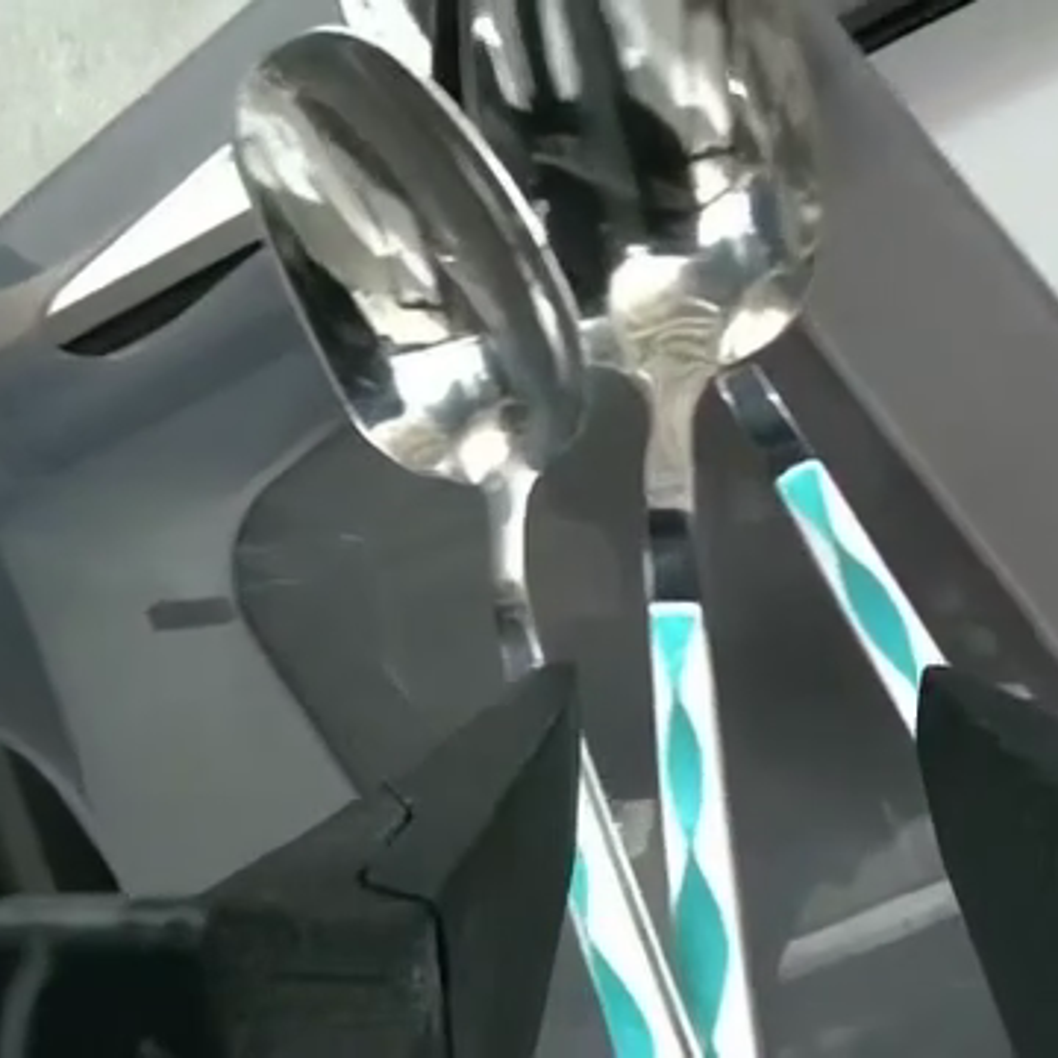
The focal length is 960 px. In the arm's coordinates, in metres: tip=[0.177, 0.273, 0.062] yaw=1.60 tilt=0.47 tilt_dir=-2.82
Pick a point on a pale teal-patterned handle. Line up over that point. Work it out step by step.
Pale teal-patterned handle: at (695, 803)
Spot straight below the gripper: (775, 677)
Offset right in the picture ≈ -0.009 m
Offset up in the picture ≈ -0.015 m
Picture right, in the arm's axes = (cos(yaw), sin(yaw)) = (cos(1.60), sin(1.60)) = (-0.029, 1.000)
Picture up, in the arm's axes = (-sin(yaw), cos(yaw)) = (-1.000, -0.029)
Move = offset right × picture right + offset up × picture up = -0.009 × (-0.029, 1.000) + (-0.015) × (-1.000, -0.029) = (0.015, -0.009) m
Target = tip + move = (0.177, 0.273) + (0.015, -0.009) = (0.192, 0.264) m
Length of the move = √(0.015² + (-0.009)²) = 0.017 m
Lined up before moving (within 0.02 m)? 0.017 < 0.02, so yes
